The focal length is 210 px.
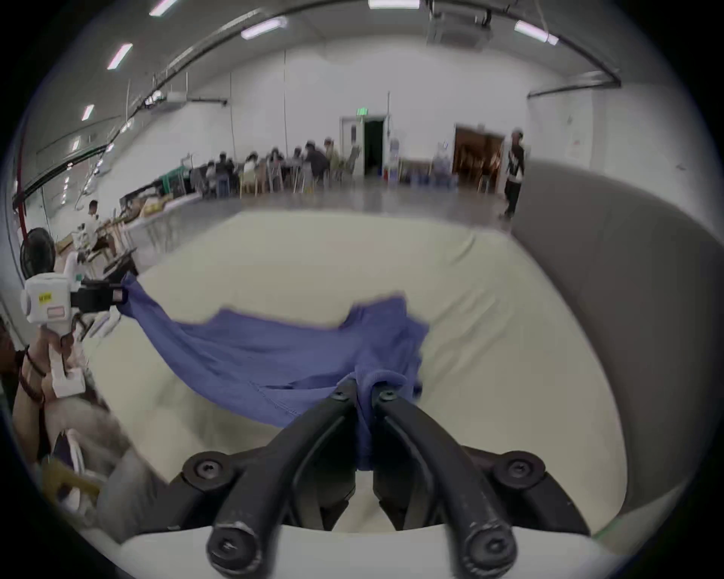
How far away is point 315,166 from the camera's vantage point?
158.99 inches

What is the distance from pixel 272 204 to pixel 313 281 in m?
3.806

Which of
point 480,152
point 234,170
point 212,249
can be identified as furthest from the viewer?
point 480,152

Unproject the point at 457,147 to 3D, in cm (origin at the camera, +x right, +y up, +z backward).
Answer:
(309.4, 458.9, -551.0)

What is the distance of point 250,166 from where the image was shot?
417.0cm

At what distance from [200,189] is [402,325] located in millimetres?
7894

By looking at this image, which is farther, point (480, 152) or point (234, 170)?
point (480, 152)

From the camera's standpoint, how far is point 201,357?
0.364 meters

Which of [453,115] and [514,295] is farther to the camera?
[453,115]

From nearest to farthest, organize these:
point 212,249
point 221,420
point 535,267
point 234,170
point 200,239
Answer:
point 221,420 < point 535,267 < point 212,249 < point 200,239 < point 234,170

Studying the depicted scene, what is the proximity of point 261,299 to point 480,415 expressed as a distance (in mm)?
630

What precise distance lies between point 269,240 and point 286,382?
2.646ft

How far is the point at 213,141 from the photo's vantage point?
6.012m

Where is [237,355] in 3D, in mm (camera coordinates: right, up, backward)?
(-264, -140, -394)

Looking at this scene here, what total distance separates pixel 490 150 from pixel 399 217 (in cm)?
702.8

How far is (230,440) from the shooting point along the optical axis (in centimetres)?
27.4

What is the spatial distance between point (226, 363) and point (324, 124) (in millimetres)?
7522

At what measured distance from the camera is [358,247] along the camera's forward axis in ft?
2.876

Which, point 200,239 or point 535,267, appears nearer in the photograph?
point 535,267

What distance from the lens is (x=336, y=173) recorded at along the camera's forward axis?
4787mm

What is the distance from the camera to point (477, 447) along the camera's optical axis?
267 mm

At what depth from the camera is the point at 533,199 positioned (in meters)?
0.794

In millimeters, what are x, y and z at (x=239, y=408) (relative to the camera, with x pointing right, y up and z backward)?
(-223, -216, -310)
